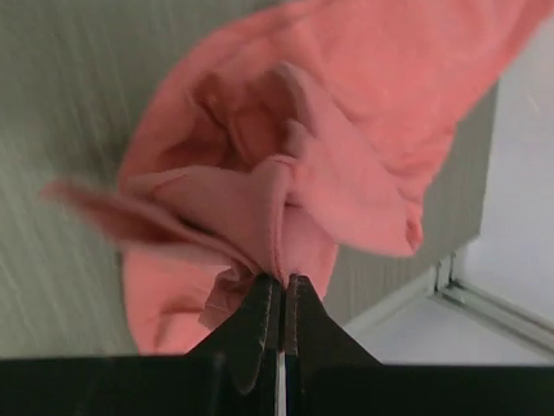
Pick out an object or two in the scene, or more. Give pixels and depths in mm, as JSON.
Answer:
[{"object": "shirt", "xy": [370, 95], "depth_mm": 371}]

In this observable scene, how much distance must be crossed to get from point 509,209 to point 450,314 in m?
0.156

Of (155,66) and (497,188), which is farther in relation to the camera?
(497,188)

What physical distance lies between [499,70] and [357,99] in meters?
0.180

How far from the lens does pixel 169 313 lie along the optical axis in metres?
0.326

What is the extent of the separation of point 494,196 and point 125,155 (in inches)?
17.23

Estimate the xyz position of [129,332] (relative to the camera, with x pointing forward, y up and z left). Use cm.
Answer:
(32.9, -8.1, 9.6)

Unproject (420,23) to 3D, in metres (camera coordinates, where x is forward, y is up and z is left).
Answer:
(0.377, 0.138, -0.108)

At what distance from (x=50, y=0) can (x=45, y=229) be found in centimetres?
11.5

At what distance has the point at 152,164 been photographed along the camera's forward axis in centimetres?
29.2

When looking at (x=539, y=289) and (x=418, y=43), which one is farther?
(x=539, y=289)

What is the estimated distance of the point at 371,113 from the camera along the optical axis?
14.83 inches

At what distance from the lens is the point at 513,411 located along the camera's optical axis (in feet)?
0.105

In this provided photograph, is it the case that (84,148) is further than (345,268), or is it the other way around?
(345,268)

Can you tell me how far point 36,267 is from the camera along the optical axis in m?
0.277

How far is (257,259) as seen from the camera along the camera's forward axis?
0.471 feet

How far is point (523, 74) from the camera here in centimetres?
49.8

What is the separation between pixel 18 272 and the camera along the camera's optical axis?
0.272m
